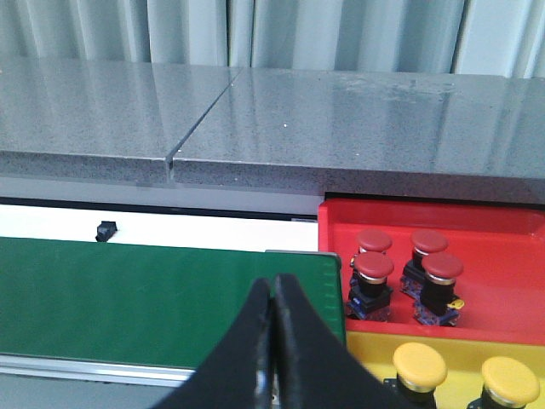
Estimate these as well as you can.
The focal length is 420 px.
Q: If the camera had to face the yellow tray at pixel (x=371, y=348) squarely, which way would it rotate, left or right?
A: right
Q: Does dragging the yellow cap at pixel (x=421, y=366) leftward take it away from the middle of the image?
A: no
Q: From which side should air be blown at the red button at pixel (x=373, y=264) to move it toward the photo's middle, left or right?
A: right
